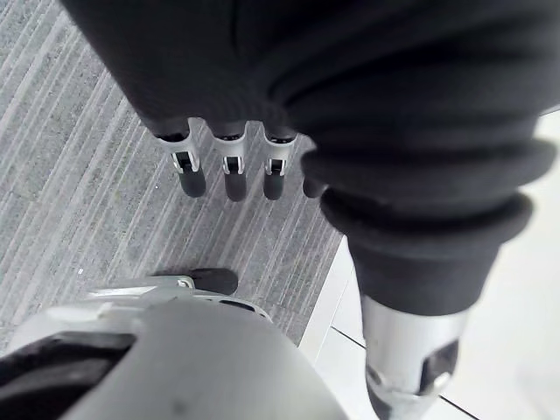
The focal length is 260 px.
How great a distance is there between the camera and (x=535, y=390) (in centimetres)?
26.1

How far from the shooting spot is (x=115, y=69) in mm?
71

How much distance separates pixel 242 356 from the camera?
10.1 cm

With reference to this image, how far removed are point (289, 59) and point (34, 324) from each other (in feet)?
0.69

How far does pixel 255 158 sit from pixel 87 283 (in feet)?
1.31

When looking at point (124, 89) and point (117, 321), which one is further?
point (117, 321)

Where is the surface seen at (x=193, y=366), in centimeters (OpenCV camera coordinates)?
(-3.1, 4.9, 8.7)

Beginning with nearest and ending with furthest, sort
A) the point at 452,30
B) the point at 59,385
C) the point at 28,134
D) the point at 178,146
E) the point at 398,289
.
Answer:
the point at 452,30 → the point at 398,289 → the point at 59,385 → the point at 178,146 → the point at 28,134

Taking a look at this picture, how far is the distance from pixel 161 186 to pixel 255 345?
45.9 cm

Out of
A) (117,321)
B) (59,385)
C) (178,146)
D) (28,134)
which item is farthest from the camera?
(28,134)

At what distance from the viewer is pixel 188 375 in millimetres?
83

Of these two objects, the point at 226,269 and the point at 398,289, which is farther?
the point at 226,269

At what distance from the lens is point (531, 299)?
0.30 m

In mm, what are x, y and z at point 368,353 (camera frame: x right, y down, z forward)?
(24, 40, 78)

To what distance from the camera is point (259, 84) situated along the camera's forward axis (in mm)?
61

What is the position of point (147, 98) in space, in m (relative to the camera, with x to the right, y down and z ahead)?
(-0.042, -0.035, 0.079)

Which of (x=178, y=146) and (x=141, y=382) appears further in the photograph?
(x=178, y=146)

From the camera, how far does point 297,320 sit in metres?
0.62

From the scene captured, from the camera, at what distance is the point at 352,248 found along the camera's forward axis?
69mm

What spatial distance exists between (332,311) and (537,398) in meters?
0.37

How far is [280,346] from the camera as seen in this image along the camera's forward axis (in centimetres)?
13.3
